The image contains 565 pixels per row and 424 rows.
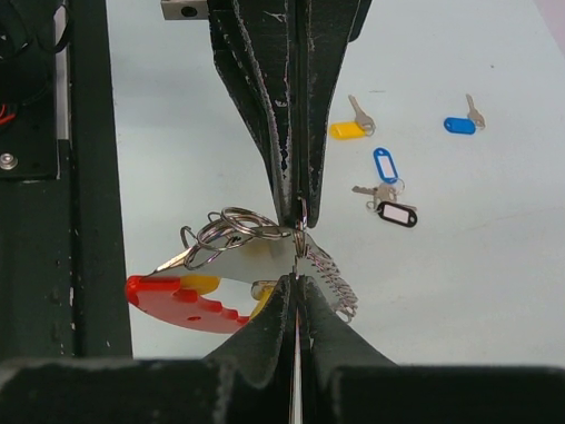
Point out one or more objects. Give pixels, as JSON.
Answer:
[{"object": "keyring", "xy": [256, 230]}]

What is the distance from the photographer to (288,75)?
13.3 centimetres

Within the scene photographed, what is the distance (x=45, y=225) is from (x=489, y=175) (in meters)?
0.50

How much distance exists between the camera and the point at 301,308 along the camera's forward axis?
0.355 ft

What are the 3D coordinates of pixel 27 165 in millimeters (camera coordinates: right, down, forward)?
(-222, -40, 388)

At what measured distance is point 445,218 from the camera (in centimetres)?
49.2

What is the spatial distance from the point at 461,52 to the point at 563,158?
210mm

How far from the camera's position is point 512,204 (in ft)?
1.74

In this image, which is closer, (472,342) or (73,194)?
(73,194)

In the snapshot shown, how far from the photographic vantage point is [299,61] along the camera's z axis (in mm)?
133

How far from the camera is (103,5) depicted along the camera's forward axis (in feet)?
1.66

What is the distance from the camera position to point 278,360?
0.08 meters

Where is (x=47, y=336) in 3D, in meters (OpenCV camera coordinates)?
(-0.182, 0.097, 0.337)

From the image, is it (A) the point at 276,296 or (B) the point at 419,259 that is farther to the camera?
(B) the point at 419,259

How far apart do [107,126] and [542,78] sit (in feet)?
2.06

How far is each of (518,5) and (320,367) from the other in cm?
85.9

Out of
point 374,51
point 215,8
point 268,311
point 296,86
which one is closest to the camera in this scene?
point 268,311

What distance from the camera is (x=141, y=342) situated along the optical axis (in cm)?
35.5
